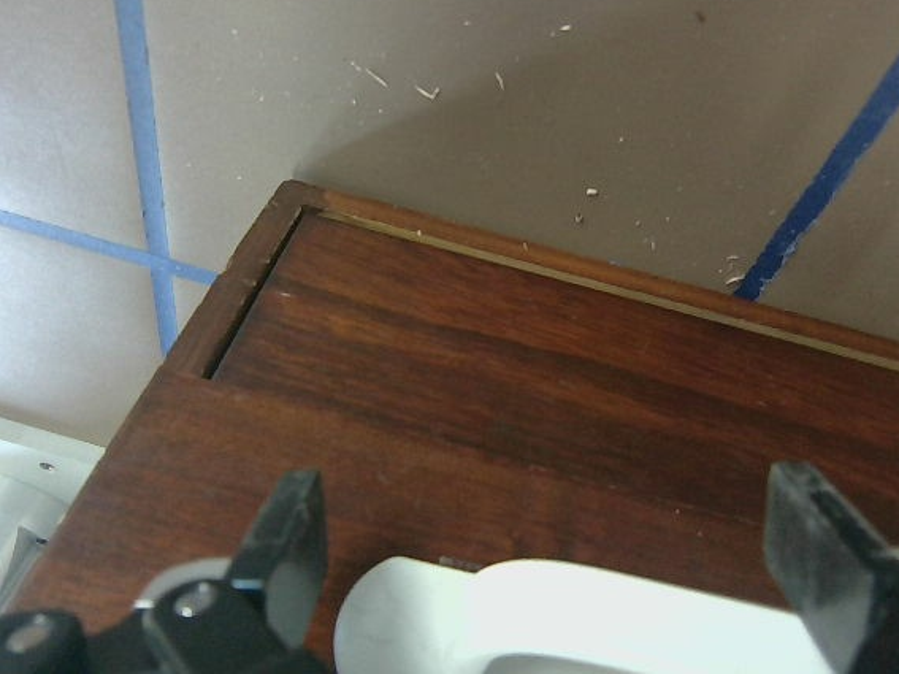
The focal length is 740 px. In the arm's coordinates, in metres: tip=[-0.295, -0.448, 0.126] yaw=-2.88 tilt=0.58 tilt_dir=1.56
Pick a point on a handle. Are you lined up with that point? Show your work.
Handle: pixel (576, 619)
Where the gripper would land: (598, 143)
Offset right in the picture ≈ 0.010 m, ignoring height (the point only appears left of the landing spot because of the viewpoint)
Offset up in the picture ≈ -0.050 m
Picture right, in the arm's axes = (cos(yaw), sin(yaw)) = (cos(-2.88), sin(-2.88)) = (-0.966, -0.259)
Picture up, in the arm's axes = (-sin(yaw), cos(yaw)) = (0.259, -0.966)
Move = offset right × picture right + offset up × picture up = 0.010 × (-0.966, -0.259) + (-0.050) × (0.259, -0.966) = (-0.023, 0.046) m
Target = tip + move = (-0.295, -0.448) + (-0.023, 0.046) = (-0.318, -0.402) m
Distance to move = √((-0.023)² + 0.046²) = 0.051 m
Lined up (within 0.02 m)? 0.051 ≥ 0.02, so no
